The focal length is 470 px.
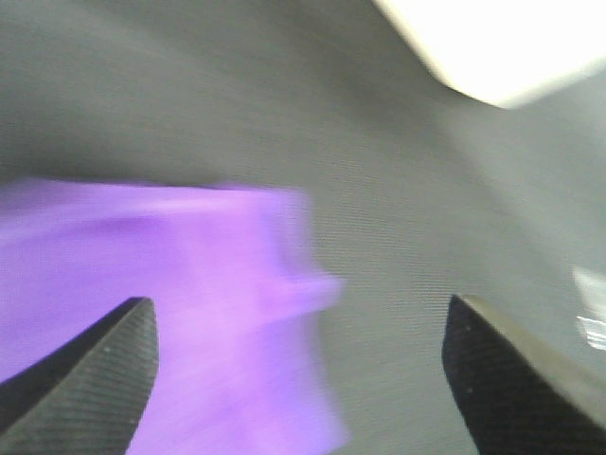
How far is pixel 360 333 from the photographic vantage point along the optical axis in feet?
0.92

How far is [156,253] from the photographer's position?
0.26m

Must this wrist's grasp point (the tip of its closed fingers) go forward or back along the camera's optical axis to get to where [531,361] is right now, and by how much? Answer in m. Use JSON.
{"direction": "back", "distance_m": 0.035}

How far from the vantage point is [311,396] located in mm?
267

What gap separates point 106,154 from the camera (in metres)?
0.26

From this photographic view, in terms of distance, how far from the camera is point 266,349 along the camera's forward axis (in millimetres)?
264

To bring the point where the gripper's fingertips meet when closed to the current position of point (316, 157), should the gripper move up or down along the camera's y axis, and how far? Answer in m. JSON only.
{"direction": "up", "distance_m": 0.062}

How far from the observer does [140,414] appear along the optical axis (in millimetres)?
109

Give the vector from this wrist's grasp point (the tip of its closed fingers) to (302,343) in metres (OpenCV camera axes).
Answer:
(0.001, 0.047, 0.149)

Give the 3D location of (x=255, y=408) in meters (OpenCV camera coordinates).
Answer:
(-0.025, 0.110, 0.257)

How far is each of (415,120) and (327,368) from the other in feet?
0.56

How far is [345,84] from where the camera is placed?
30.7 centimetres

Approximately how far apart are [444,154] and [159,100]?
186mm

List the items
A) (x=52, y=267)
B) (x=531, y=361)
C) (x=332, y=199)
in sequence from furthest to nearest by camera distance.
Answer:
1. (x=332, y=199)
2. (x=52, y=267)
3. (x=531, y=361)

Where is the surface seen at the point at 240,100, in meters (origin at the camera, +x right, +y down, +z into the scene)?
(-0.038, -0.065, 0.286)

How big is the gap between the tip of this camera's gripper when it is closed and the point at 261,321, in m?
0.15

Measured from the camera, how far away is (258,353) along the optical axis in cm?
26.2

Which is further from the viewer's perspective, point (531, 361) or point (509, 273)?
point (509, 273)

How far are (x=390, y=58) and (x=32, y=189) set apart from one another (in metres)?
0.23

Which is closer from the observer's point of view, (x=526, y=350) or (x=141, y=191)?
(x=526, y=350)

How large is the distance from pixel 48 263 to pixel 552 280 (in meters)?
0.31

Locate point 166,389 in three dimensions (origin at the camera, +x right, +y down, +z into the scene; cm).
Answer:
(-7.1, 9.6, 24.8)

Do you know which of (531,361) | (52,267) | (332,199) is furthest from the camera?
(332,199)

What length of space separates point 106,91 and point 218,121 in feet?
0.21

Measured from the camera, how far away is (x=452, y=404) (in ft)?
0.95
